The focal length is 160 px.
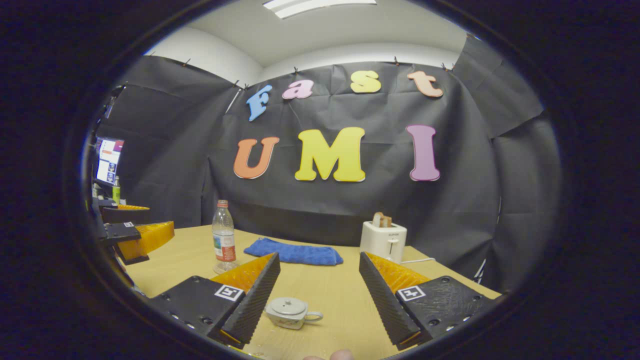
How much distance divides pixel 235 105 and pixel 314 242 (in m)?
1.42

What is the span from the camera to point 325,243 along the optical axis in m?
0.71

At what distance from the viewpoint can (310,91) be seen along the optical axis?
91.4cm

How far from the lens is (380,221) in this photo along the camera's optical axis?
0.54 metres

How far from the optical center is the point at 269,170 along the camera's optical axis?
0.84 meters

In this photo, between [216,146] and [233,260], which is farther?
[216,146]

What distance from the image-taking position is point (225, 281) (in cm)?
7.3

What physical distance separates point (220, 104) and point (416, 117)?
4.999 ft

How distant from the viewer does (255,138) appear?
3.097 feet

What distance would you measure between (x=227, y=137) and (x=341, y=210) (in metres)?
1.02

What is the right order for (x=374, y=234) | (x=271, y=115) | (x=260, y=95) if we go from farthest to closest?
(x=260, y=95)
(x=271, y=115)
(x=374, y=234)

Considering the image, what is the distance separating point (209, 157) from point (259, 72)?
1.69 metres

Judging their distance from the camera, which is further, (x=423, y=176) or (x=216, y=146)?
(x=216, y=146)

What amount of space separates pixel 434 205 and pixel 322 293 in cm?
60.8

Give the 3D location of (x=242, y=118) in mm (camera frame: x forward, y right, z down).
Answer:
(1045, -623, -582)

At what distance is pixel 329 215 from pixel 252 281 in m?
0.63

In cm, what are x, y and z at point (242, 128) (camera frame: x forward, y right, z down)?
(101.2, -58.3, -46.8)

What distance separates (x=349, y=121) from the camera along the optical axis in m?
0.78

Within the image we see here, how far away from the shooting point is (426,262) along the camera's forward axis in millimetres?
431

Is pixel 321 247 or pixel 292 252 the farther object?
pixel 321 247

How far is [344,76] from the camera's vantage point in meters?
0.88

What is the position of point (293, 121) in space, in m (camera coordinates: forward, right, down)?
(0.886, -0.170, -0.425)

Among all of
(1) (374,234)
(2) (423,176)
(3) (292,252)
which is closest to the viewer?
(1) (374,234)
